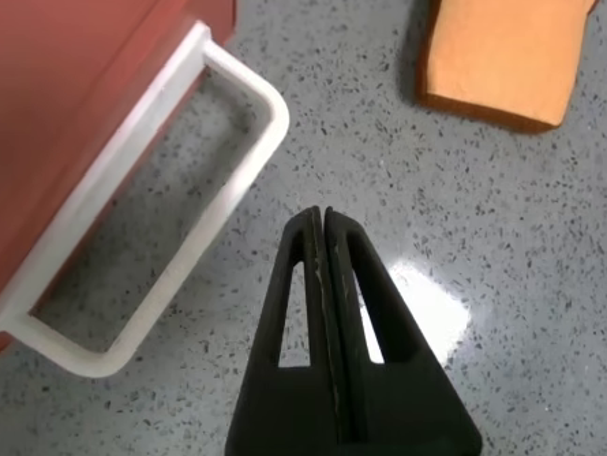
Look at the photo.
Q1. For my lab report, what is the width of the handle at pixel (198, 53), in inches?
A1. 2.2 inches.

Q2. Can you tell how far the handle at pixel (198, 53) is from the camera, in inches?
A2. 7.2 inches.

